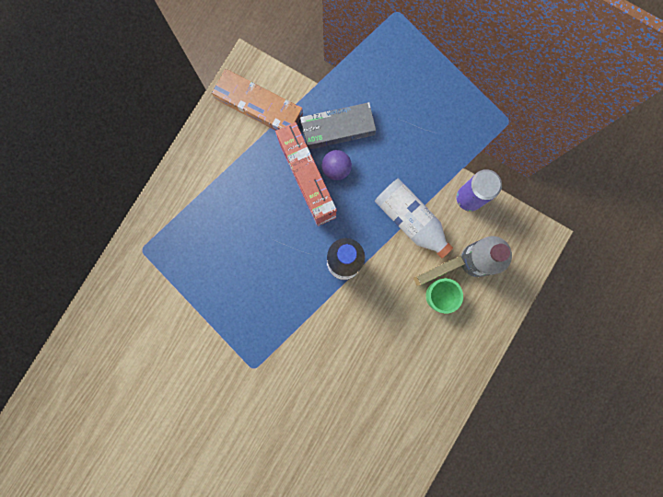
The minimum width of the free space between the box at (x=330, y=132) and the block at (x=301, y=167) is 0.6 centimetres.
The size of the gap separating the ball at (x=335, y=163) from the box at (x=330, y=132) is 2.0 centimetres.
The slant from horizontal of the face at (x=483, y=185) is 0 deg.
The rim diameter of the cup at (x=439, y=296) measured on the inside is 5.5 centimetres.
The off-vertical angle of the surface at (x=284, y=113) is 90 deg.
